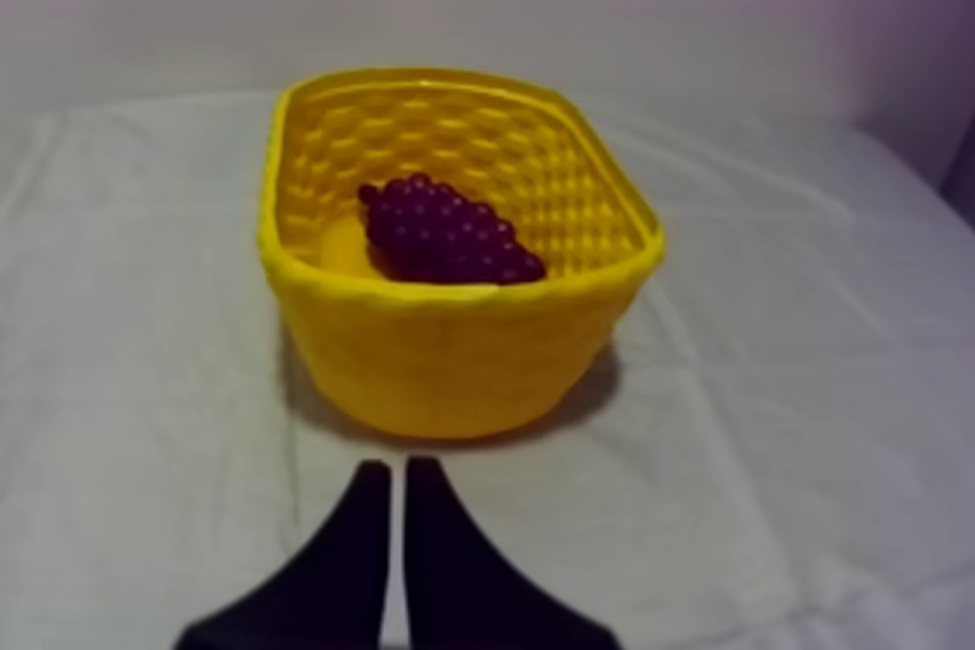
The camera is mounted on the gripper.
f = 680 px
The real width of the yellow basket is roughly 162 millimetres.
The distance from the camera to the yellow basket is 264 millimetres.
